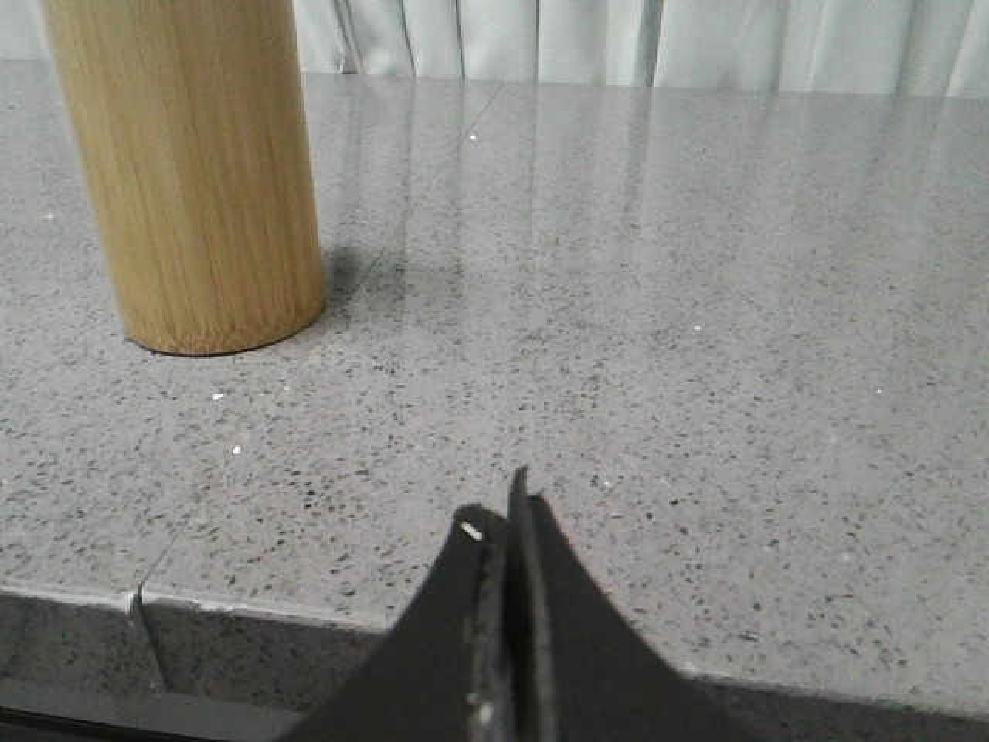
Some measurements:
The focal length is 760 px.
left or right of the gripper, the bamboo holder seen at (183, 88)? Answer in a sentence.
The lateral correction needed for the bamboo holder seen at (183, 88) is to the left.

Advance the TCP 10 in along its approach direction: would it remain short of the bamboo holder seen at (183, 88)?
no

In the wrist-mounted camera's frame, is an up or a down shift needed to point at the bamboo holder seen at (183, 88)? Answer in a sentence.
Aiming the end effector at the bamboo holder seen at (183, 88) requires, in the camera image, a move up.

